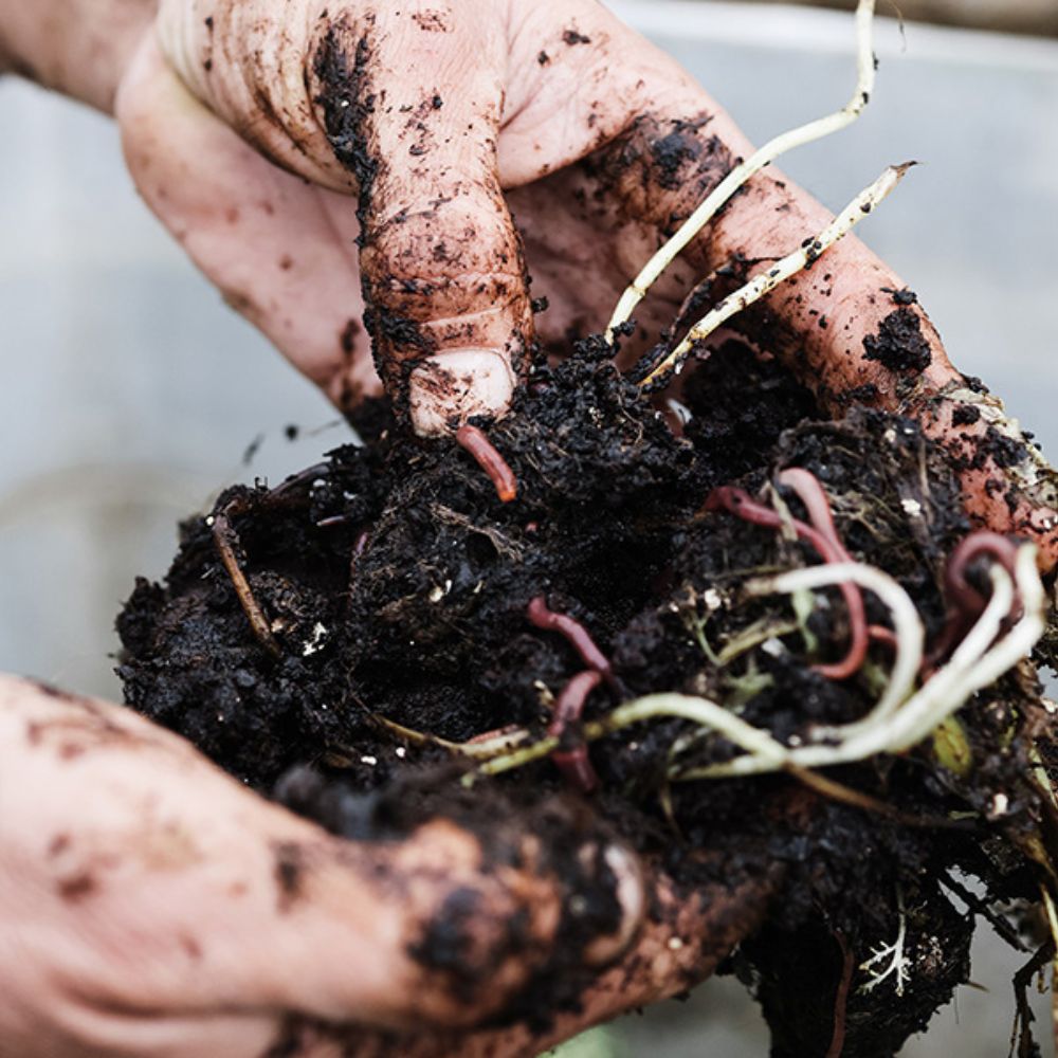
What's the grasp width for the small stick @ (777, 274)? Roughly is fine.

Best guess: 3 mm.

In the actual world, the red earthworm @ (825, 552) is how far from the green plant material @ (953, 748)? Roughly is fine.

They're about 34 mm apart.

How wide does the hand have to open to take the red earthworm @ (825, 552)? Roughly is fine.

It's about 3 mm across.

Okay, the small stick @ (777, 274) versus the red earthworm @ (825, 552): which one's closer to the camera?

The red earthworm is closer.

